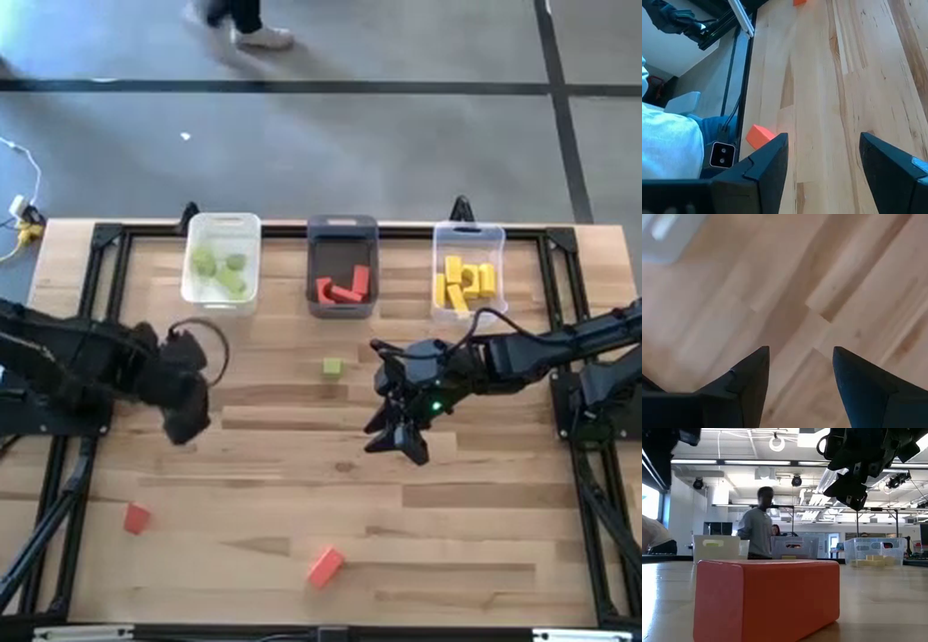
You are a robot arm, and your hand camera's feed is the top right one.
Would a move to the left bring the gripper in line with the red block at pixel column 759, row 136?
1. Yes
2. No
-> 1
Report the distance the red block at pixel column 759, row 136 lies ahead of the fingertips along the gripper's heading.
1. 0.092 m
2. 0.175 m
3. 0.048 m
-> 2
